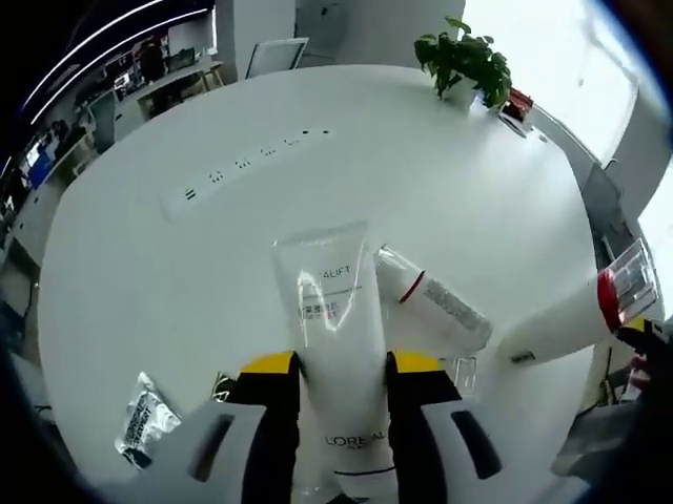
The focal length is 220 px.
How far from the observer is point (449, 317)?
0.15m

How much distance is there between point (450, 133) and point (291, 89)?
424 mm

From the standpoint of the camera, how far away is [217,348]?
0.486 feet

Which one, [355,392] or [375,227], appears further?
[375,227]

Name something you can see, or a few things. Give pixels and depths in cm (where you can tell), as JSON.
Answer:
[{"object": "small crinkled foil sachet", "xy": [140, 422]}, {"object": "round white table", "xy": [211, 252], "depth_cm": 19.5}, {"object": "red collar", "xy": [608, 300]}]

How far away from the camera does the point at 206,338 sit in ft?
0.49

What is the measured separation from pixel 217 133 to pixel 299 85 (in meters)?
0.33

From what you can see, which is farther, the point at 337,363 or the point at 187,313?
the point at 187,313

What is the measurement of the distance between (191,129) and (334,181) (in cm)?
36.8

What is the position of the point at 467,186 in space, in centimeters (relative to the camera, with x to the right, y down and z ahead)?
(19.4, -10.0, 29.3)

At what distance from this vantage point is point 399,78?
0.70 metres

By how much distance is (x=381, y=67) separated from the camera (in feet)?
2.72

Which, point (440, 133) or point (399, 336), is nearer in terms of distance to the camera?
point (399, 336)

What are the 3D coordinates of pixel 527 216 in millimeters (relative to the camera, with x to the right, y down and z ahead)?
(320, -59, 280)

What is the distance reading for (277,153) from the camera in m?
0.29

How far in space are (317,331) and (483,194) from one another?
1.066ft

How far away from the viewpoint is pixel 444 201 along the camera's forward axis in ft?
0.87

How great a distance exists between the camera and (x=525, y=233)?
0.26 meters
